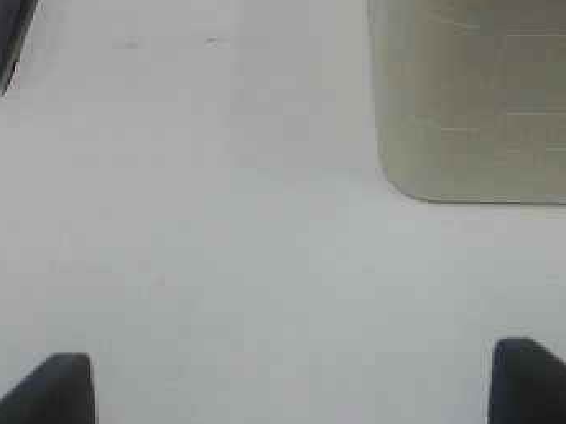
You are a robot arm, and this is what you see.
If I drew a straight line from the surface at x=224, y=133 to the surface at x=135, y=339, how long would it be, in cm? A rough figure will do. Straight-line distance, the surface at x=224, y=133 to the surface at x=135, y=339: 14 cm.
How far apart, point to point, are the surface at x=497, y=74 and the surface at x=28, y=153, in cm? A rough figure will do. From the surface at x=497, y=74 to the surface at x=28, y=153 it is 27 cm.
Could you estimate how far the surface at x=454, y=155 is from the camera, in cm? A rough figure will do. Relative to the camera, the surface at x=454, y=155 sits at a depth of 41 cm.
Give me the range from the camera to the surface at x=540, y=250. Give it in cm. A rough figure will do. The surface at x=540, y=250 lies at roughly 43 cm from the camera.
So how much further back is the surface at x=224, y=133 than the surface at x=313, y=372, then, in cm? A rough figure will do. The front-to-back separation from the surface at x=313, y=372 back to the surface at x=224, y=133 is 10 cm.
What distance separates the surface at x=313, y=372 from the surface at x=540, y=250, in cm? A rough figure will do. The distance separating the surface at x=313, y=372 and the surface at x=540, y=250 is roughly 14 cm.
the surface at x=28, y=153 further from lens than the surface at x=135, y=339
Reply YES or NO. YES
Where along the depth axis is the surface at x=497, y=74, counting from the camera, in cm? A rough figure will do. From the lens, the surface at x=497, y=74 is about 36 cm away.
